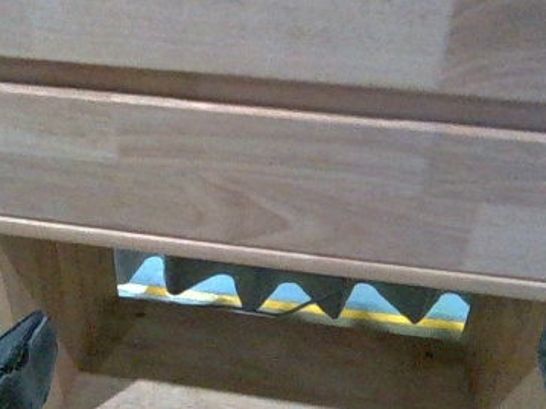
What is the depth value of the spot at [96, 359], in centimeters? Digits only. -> 88.2
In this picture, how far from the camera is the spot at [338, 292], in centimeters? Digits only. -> 97.3
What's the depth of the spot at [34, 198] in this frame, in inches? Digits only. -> 21.5
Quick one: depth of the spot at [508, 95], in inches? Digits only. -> 17.3
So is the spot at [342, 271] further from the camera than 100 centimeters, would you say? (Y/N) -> N.
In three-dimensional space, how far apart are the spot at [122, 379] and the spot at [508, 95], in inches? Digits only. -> 25.7
